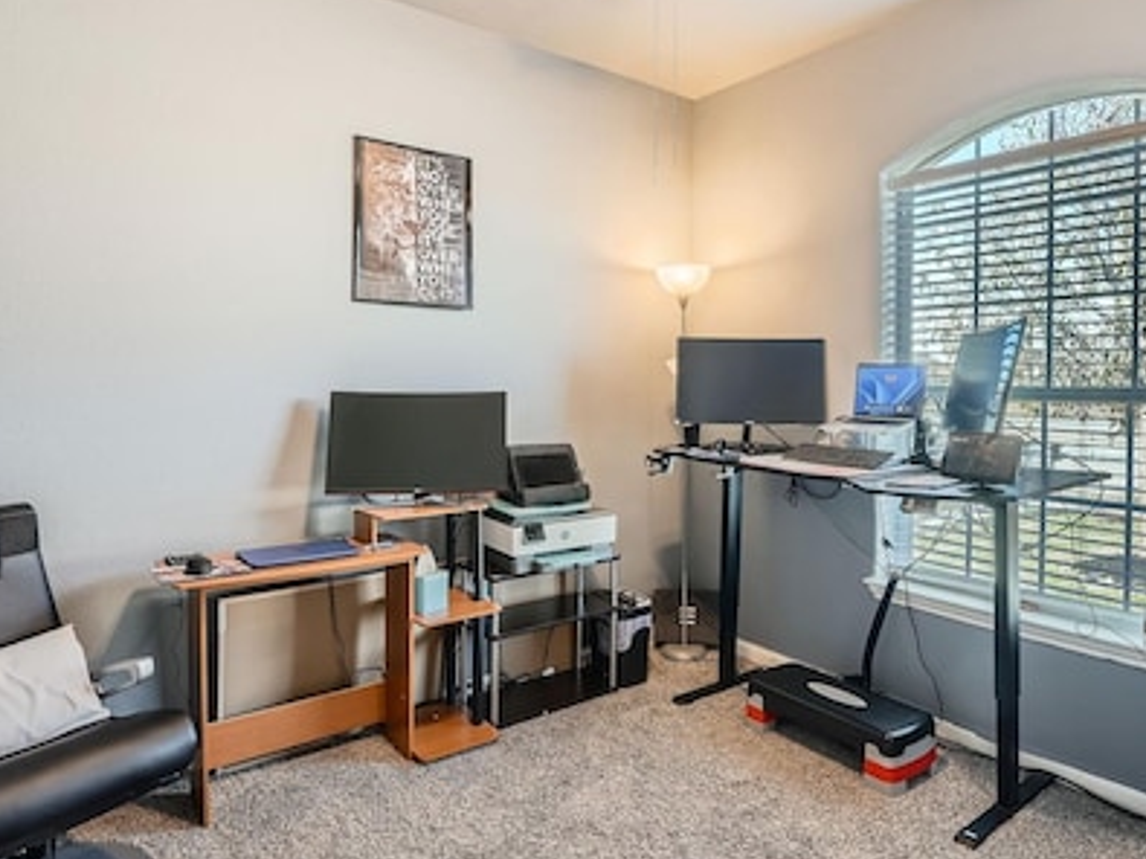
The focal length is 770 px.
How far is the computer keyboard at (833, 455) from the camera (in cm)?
264.2
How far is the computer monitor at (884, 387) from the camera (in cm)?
286.1
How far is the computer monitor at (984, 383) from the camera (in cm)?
243.0
